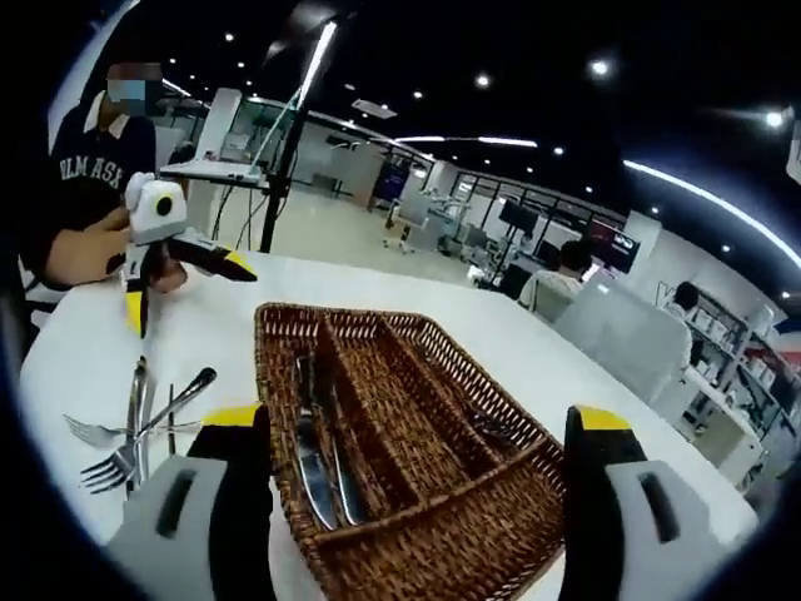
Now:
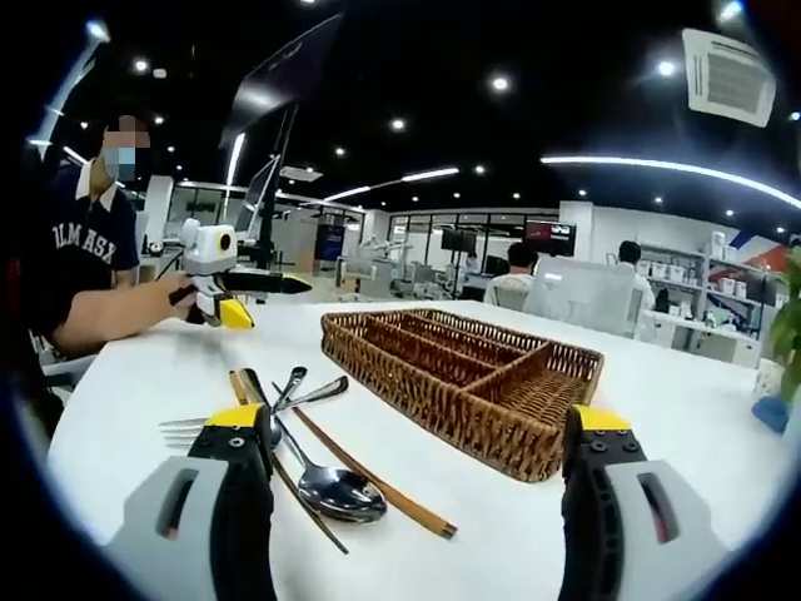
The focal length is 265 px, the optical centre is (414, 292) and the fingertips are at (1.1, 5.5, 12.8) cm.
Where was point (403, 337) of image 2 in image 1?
[339, 373]
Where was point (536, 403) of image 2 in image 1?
[467, 539]
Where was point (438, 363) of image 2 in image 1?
[358, 447]
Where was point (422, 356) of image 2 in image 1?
[347, 418]
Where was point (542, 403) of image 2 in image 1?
[476, 540]
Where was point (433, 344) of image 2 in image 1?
[365, 408]
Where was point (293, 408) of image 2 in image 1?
[169, 435]
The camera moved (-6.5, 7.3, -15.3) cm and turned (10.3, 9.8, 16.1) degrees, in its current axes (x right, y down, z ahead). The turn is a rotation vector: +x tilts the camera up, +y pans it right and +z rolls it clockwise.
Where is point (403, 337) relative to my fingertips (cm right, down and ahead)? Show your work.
Match in image 1: (339, 373)
Lens distortion: small
Without the rotation = (339, 373) rotated by (-10.3, -9.8, -16.1) degrees = (316, 463)
Disparity in y = 463 - 337 = 126 px
Pixels from centre = 463 - 292 = 171 px
Depth = (focal length * move down - pixels from centre * move ahead) / disparity = (265 * 7.3 - 171 * (-15.3)) / 126 = (1934.5 - (-2616.3)) / 126 = 4550.8 / 126 = 36.1 cm
Right of the camera = (x - centre x) * depth / focal length = (403 - 414) * 36.1 / 265 = -1.5 cm
Down from the camera = (y - centre y) * depth / focal length = (337 - 292) * 36.1 / 265 = 6.1 cm
Offset = (right, down, depth) - fingertips = (-1.5, 6.1, 36.1) - (1.1, 5.5, 12.8) = (-2.6, 0.6, 23.3) cm
Between the fingers? no
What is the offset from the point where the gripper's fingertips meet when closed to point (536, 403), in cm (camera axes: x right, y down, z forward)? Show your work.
Match in image 1: (467, 539)
Lens distortion: too large to triangulate
Depth: about 26.0 cm
Right of the camera: about 13.9 cm
Down from the camera: about 12.7 cm
Offset = (right, down, depth) - fingertips = (13.9, 12.7, 26.0) - (1.1, 5.5, 12.8) = (12.8, 7.2, 13.2) cm
Between the fingers? no
